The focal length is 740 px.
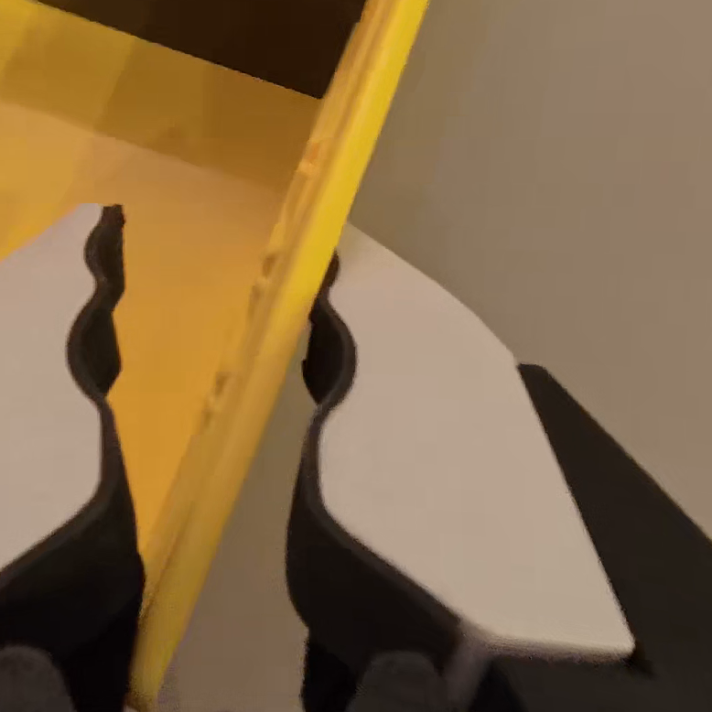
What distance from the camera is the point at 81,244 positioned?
0.345 ft

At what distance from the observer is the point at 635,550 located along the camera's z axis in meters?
0.079

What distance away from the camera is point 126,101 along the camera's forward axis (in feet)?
0.646

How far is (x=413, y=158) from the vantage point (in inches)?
8.61

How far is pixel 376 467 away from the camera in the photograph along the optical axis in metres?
0.081

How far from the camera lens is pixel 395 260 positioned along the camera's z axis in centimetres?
11.5

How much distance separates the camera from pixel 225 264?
0.646 ft

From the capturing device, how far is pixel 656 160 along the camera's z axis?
230 millimetres
